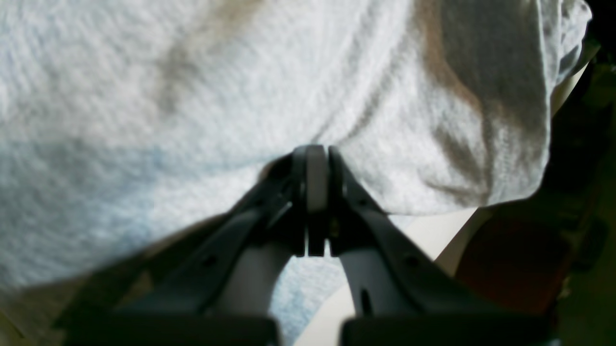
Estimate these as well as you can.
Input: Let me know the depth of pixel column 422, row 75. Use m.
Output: 0.127 meters.
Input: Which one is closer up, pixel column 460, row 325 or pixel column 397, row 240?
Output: Pixel column 460, row 325.
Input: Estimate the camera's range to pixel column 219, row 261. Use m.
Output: 0.065 meters.
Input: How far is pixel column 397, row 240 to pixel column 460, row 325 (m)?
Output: 0.033 meters.
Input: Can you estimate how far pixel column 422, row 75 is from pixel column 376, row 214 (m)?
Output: 0.083 meters.
